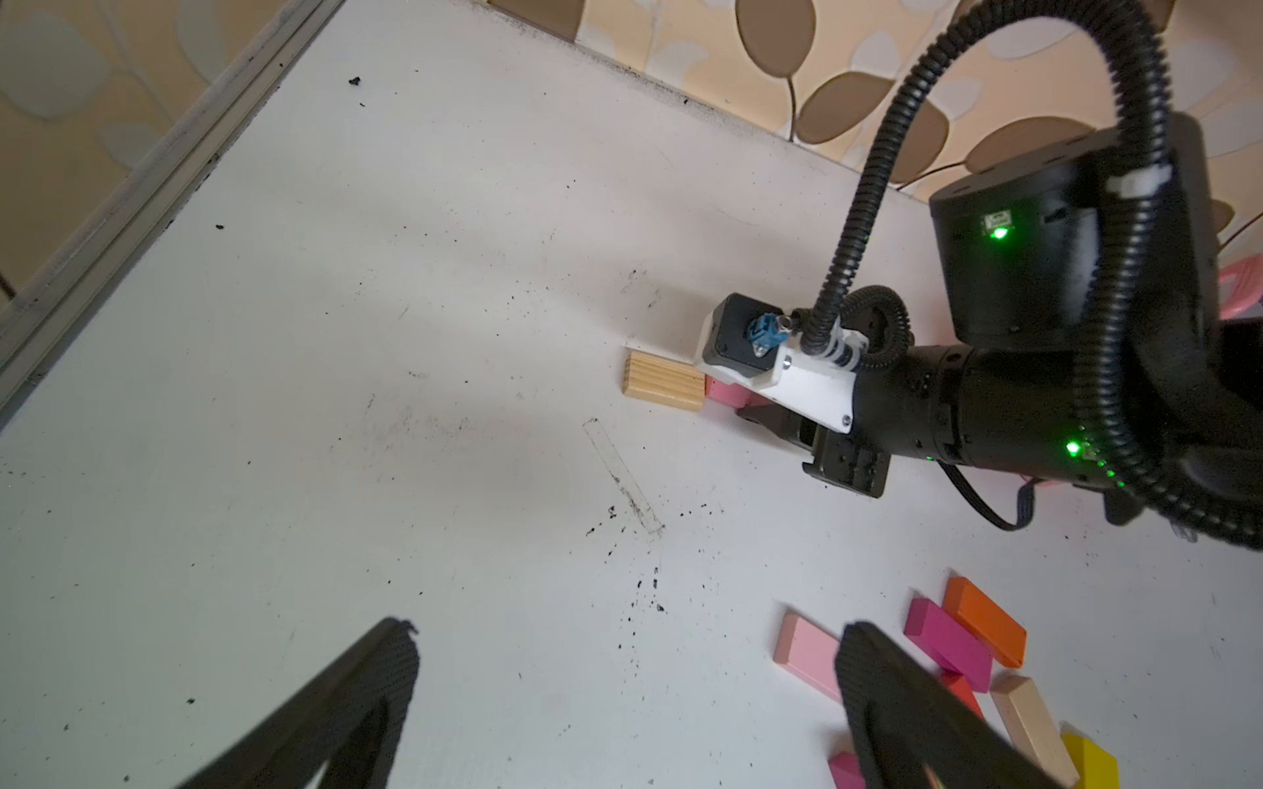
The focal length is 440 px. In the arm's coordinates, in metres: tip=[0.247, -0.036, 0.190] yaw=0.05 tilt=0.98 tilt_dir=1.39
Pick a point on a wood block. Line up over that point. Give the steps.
Wood block: pixel (664, 382)
Spot straight below the gripper: (526, 635)
Offset right in the image: about 0.081 m
Offset up in the image: about 0.154 m
Image right, in the arm's axes = (cos(yaw), sin(yaw)) = (cos(0.05), sin(0.05)) = (0.999, 0.050)
Image up, in the arm's axes = (-sin(yaw), cos(yaw)) = (-0.050, 0.999)
Move = offset right * image right + offset up * image up = 0.081 * (0.999, 0.050) + 0.154 * (-0.050, 0.999) = (0.073, 0.158) m
New position = tip + move = (0.247, -0.036) + (0.073, 0.158) = (0.320, 0.122) m
Distance to move = sqrt(0.073^2 + 0.158^2) = 0.174 m
Already lined up (within 0.02 m)? 0.174 >= 0.02, so no
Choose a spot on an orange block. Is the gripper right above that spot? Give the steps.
Orange block: pixel (967, 603)
Spot straight below the gripper: (526, 635)
Offset right in the image: about 0.318 m
Offset up in the image: about 0.018 m
Image right, in the arm's axes = (cos(yaw), sin(yaw)) = (cos(0.05), sin(0.05)) = (0.999, 0.050)
Image up, in the arm's axes = (-sin(yaw), cos(yaw)) = (-0.050, 0.999)
Move = offset right * image right + offset up * image up = 0.318 * (0.999, 0.050) + 0.018 * (-0.050, 0.999) = (0.317, 0.034) m
New position = tip + move = (0.247, -0.036) + (0.317, 0.034) = (0.564, -0.002) m
Distance to move = sqrt(0.317^2 + 0.034^2) = 0.319 m
Lined up (within 0.02 m)? 0.319 >= 0.02, so no
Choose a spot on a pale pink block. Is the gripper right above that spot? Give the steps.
Pale pink block: pixel (804, 647)
Spot straight below the gripper: (526, 635)
Offset right in the image: about 0.171 m
Offset up in the image: about -0.008 m
Image right, in the arm's axes = (cos(yaw), sin(yaw)) = (cos(0.05), sin(0.05)) = (0.999, 0.050)
Image up, in the arm's axes = (-sin(yaw), cos(yaw)) = (-0.050, 0.999)
Move = offset right * image right + offset up * image up = 0.171 * (0.999, 0.050) + (-0.008) * (-0.050, 0.999) = (0.171, 0.001) m
New position = tip + move = (0.247, -0.036) + (0.171, 0.001) = (0.418, -0.035) m
Distance to move = sqrt(0.171^2 + 0.001^2) = 0.171 m
Lined up (within 0.02 m)? 0.171 >= 0.02, so no
